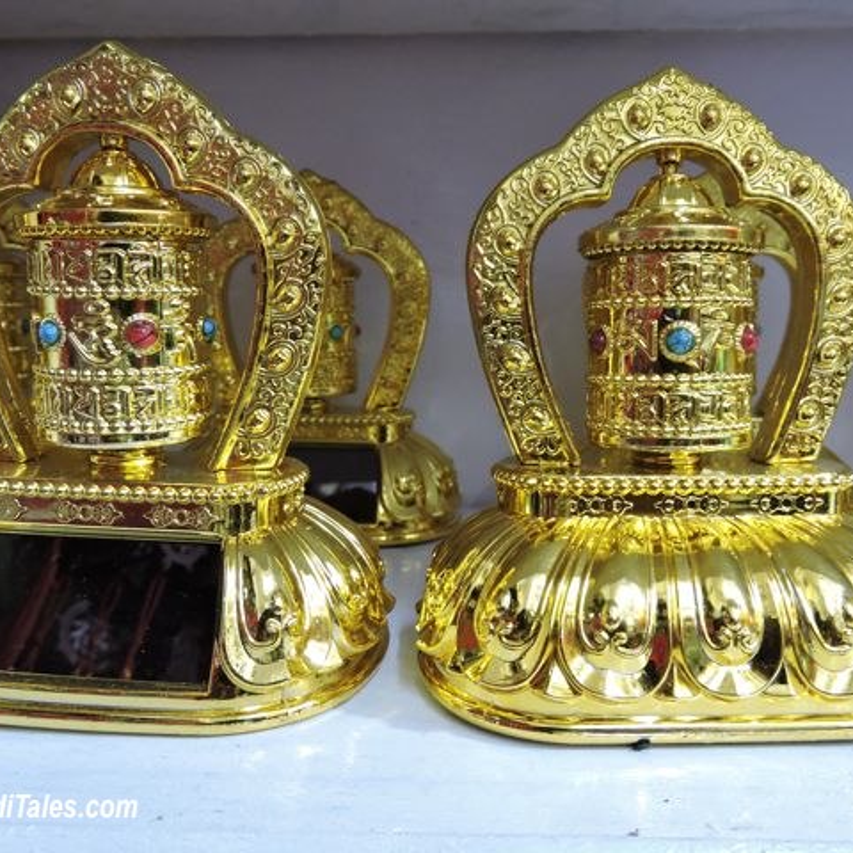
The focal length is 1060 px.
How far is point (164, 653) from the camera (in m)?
0.181
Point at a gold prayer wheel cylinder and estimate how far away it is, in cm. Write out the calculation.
Position in the image: (119, 310)
Endpoints: (109, 135), (123, 448)
Apparent span = sqrt((123 - 109)**2 + (448 - 135)**2) = 313 px
Physical span ~ 5.4 cm
Depth = focal length * physical span / apparent span = 1060 * 5.4 / 313 = 18.3 cm
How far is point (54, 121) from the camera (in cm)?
18.5
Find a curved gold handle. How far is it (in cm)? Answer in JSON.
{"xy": [191, 167], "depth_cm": 18.5}
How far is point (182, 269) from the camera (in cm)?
18.8
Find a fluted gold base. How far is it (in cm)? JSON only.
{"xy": [685, 613], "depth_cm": 17.5}
